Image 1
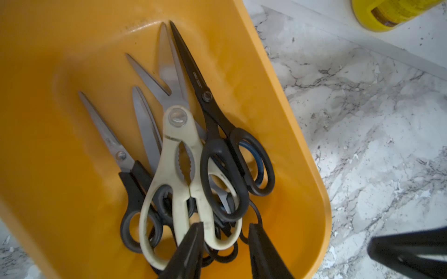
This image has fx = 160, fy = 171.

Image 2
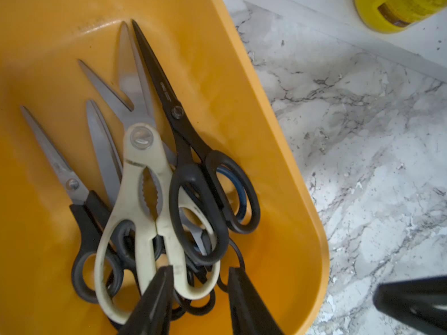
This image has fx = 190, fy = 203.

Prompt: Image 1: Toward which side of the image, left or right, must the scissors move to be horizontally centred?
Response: right

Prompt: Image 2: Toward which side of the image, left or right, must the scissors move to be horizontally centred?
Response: right

